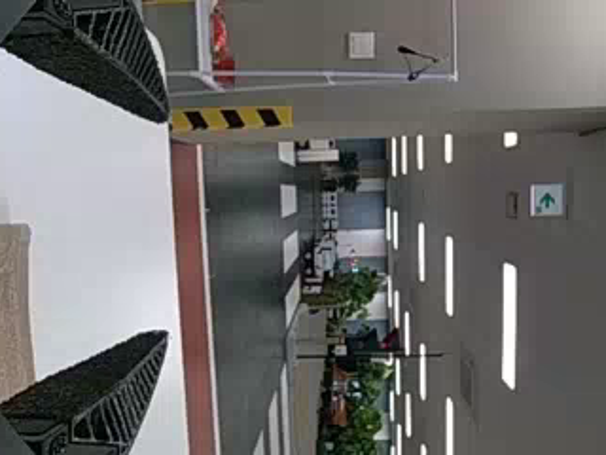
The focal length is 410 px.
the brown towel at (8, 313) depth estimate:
0.32m.
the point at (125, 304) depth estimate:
0.50m.
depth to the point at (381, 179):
9.05m.
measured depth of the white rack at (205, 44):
1.78m.
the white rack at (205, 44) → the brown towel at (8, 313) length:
1.71m.
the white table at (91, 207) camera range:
0.44m.
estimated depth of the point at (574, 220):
2.79m.
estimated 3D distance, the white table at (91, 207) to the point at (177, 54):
1.92m.
